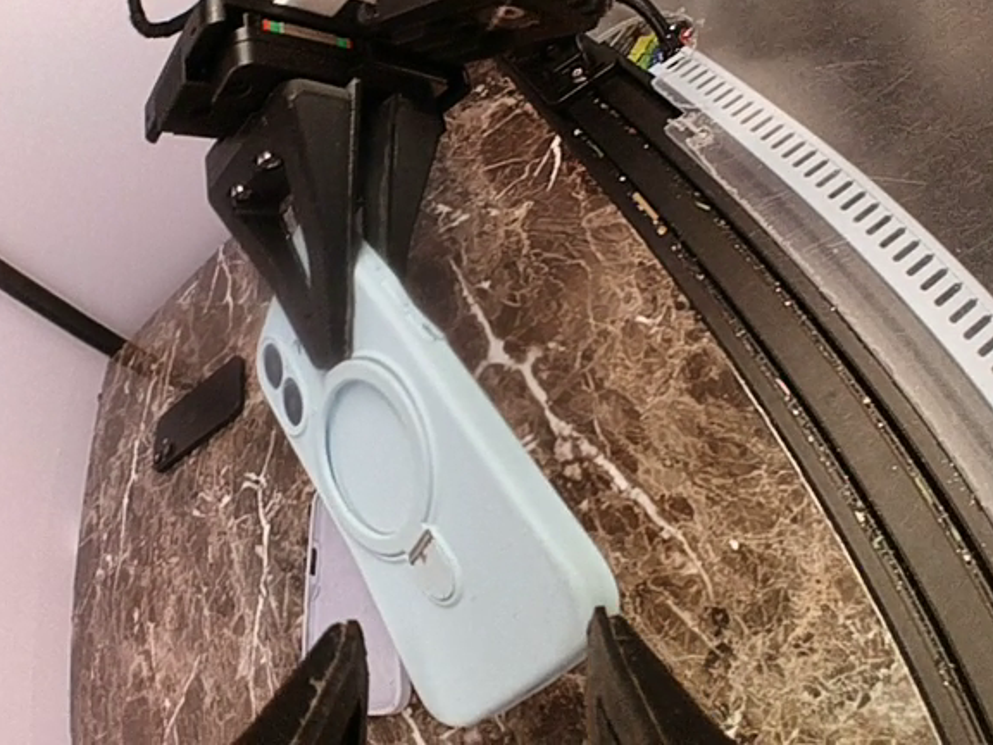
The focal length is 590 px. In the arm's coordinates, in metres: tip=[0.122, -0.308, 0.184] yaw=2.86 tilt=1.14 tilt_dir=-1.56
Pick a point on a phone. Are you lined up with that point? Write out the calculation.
Phone: pixel (487, 576)
Going straight down, the gripper lands at: (546, 655)
Error right in the picture ≈ -0.012 m
Error up in the picture ≈ 0.019 m
Picture right, in the arm's axes = (cos(yaw), sin(yaw)) = (cos(2.86), sin(2.86)) = (-0.961, 0.278)
Picture up, in the arm's axes = (-sin(yaw), cos(yaw)) = (-0.278, -0.961)
Move = error right × picture right + error up × picture up = -0.012 × (-0.961, 0.278) + 0.019 × (-0.278, -0.961) = (0.006, -0.022) m
Goal = tip + move = (0.122, -0.308) + (0.006, -0.022) = (0.128, -0.330) m
Length of the move = √(0.006² + (-0.022)²) = 0.023 m
Lined up (within 0.02 m)? 0.023 ≥ 0.02, so no
